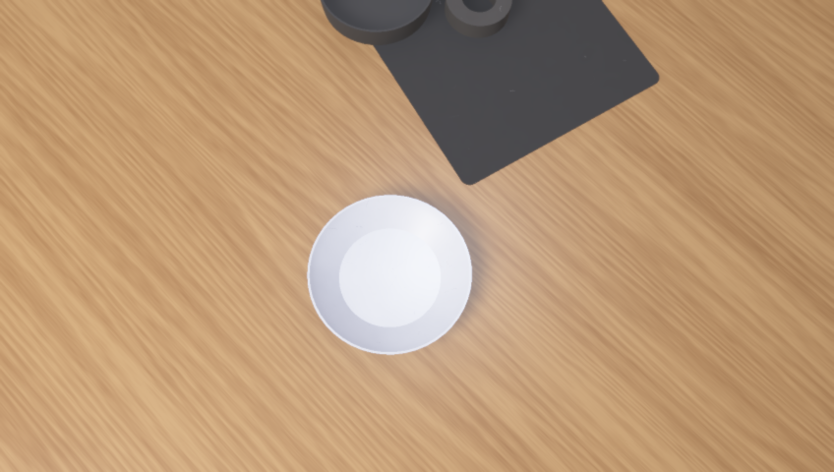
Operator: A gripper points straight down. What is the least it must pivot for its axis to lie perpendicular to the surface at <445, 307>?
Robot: Approx. 33 deg.
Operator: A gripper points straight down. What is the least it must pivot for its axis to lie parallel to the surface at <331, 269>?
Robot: Approx. 58 deg.
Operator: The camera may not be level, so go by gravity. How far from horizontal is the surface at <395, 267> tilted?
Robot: Approx. 0 deg.
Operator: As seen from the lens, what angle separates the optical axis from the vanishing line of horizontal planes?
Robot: Approx. 72 deg.
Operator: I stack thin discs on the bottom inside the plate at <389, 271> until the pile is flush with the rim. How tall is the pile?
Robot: Approx. 16 millimetres.
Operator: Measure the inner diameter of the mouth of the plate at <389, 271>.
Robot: Approx. 129 millimetres.
